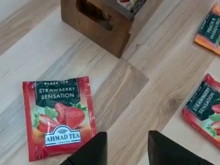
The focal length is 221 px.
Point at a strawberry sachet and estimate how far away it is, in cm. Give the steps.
Location: (58, 115)
Opposite edges: (57, 81), (63, 152)
Span in the image = √((63 − 57)² + (152 − 81)²) = 71 px
Physical span ≈ 7.0 cm
Depth = focal length × physical span / span in the image = 221 × 7.0 / 71 = 21.8 cm
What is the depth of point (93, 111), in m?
0.22
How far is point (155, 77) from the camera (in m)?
0.24
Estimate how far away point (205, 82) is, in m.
0.25
